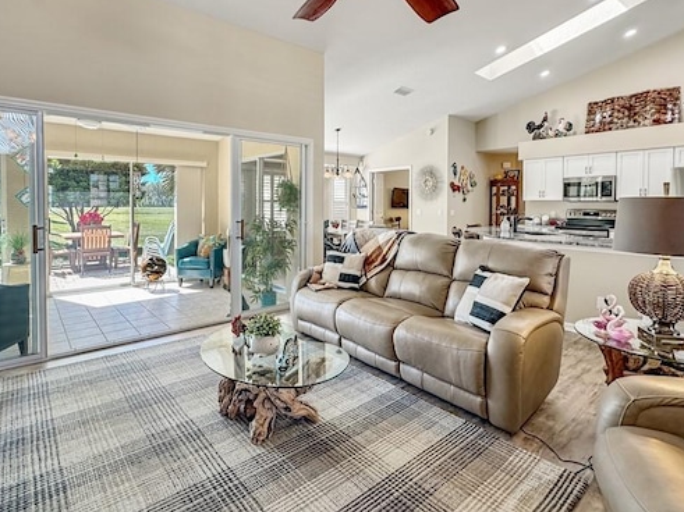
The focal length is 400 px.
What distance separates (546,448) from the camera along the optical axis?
2381 millimetres

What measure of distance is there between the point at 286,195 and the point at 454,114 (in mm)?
4536

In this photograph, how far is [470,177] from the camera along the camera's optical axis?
8404 mm

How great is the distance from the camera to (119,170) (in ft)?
21.0

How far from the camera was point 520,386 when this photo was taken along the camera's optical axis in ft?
7.89

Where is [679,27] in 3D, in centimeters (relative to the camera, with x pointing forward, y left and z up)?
(573, -481, 330)

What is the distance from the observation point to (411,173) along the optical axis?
8686 mm

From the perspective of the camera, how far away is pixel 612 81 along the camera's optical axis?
653cm

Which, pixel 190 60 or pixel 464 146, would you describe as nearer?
pixel 190 60

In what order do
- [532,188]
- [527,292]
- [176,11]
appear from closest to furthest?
1. [527,292]
2. [176,11]
3. [532,188]

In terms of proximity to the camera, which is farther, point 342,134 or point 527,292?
point 342,134

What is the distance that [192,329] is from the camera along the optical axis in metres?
4.32

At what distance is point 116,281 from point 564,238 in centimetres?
666

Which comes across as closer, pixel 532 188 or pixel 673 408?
pixel 673 408

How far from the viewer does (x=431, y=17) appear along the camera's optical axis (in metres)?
2.61

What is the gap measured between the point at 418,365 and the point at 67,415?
7.55 feet

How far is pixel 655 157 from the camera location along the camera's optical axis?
5.96 metres

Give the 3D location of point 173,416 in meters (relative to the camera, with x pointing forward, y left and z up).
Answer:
(2.55, 1.07, -1.01)

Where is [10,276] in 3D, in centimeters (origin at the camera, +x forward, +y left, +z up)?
(325, 279, -16)

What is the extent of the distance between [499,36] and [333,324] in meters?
4.20

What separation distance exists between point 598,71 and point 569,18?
7.83ft

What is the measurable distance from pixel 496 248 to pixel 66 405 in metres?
3.29

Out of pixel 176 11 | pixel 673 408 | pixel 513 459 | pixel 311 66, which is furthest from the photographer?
pixel 311 66
